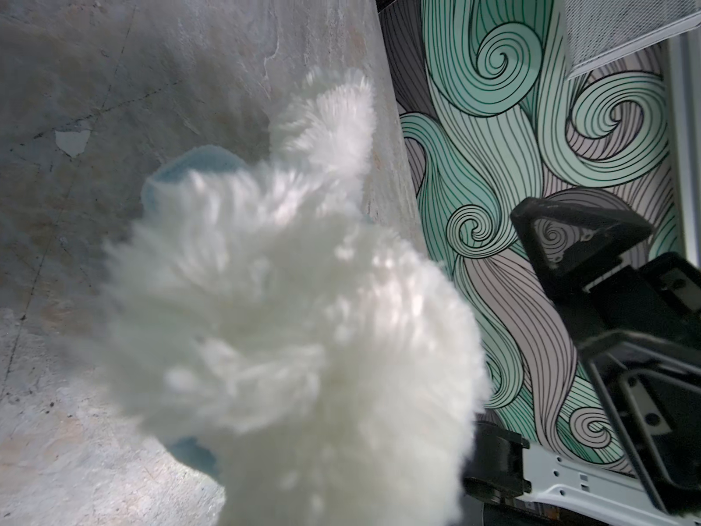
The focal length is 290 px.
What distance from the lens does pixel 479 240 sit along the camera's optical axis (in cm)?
68.0

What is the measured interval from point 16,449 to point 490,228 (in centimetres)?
72.7

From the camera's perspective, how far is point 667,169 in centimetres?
51.3

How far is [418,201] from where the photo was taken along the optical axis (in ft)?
2.391

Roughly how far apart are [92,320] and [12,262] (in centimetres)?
4.7

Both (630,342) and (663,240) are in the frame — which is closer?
(630,342)

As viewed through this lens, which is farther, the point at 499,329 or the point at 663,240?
the point at 499,329

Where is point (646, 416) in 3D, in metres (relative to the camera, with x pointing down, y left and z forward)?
(0.051, -0.106, 0.109)

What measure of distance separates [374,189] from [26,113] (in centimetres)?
40.2

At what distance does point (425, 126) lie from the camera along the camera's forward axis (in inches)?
26.87

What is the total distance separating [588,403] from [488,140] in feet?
1.838

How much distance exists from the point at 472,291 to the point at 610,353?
0.650 m

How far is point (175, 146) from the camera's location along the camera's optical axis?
0.234 metres

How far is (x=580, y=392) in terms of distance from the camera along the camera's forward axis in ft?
2.113

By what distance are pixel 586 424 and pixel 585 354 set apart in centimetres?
76.2

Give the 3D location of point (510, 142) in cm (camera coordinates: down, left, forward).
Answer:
(-22.5, -32.0, 61.2)

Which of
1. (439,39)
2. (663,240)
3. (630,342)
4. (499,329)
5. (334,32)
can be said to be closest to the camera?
(630,342)

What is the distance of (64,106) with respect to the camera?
7.08 inches

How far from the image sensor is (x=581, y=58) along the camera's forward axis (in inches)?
18.79

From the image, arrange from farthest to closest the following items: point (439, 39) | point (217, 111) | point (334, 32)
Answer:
point (439, 39)
point (334, 32)
point (217, 111)

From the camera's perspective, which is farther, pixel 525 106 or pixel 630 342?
pixel 525 106

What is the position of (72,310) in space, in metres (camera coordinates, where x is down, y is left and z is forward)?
(0.027, 0.167, 0.169)

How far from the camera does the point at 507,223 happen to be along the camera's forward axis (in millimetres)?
644
